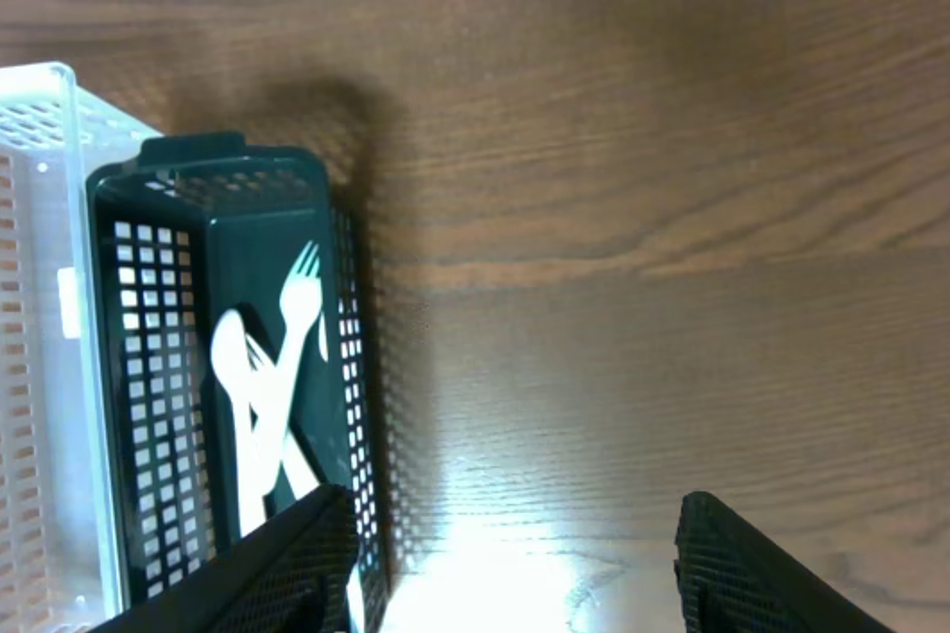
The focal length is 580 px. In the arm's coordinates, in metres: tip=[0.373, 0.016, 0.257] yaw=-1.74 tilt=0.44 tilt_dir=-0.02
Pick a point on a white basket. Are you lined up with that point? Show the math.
White basket: pixel (29, 522)
Going straight down, the gripper lands at: (544, 379)
Error right in the image: about -0.325 m
Error up in the image: about -0.094 m
Image right, in the arm's axes = (cos(yaw), sin(yaw)) = (cos(-1.74), sin(-1.74)) = (-0.168, -0.986)
Image up, in the arm's axes = (-sin(yaw), cos(yaw)) = (0.986, -0.168)
Move = error right * image right + error up * image up = -0.325 * (-0.168, -0.986) + (-0.094) * (0.986, -0.168) = (-0.038, 0.336) m
Target = tip + move = (0.373, 0.016) + (-0.038, 0.336) = (0.335, 0.352) m
Distance to move = sqrt((-0.038)^2 + 0.336^2) = 0.338 m
Lined up (within 0.02 m)? 0.338 >= 0.02, so no
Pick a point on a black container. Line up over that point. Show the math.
Black container: pixel (208, 208)
Going straight down, the gripper lands at: (544, 379)
Error right in the image: about -0.205 m
Error up in the image: about 0.103 m
Image right, in the arm's axes = (cos(yaw), sin(yaw)) = (cos(-1.74), sin(-1.74)) = (-0.168, -0.986)
Image up, in the arm's axes = (-sin(yaw), cos(yaw)) = (0.986, -0.168)
Move = error right * image right + error up * image up = -0.205 * (-0.168, -0.986) + 0.103 * (0.986, -0.168) = (0.136, 0.185) m
Target = tip + move = (0.373, 0.016) + (0.136, 0.185) = (0.509, 0.201) m
Distance to move = sqrt(0.136^2 + 0.185^2) = 0.230 m
Lined up already (within 0.02 m)? 0.230 >= 0.02, so no
